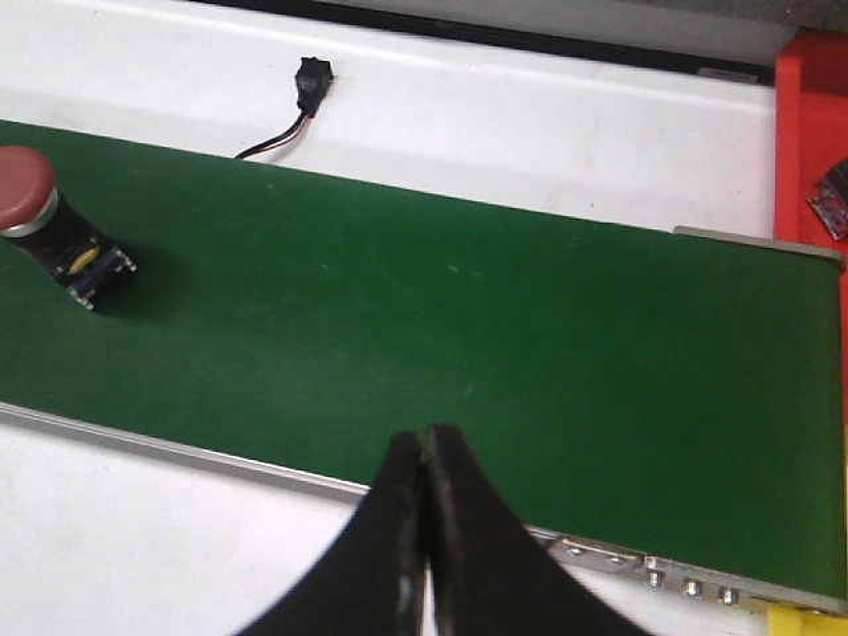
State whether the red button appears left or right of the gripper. Left.
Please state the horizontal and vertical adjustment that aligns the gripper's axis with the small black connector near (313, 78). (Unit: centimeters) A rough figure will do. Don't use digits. Left: eight centimetres and up: six centimetres.
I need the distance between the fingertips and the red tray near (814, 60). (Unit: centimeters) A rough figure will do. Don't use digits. Forty-two centimetres.
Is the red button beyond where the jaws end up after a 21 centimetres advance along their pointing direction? No.
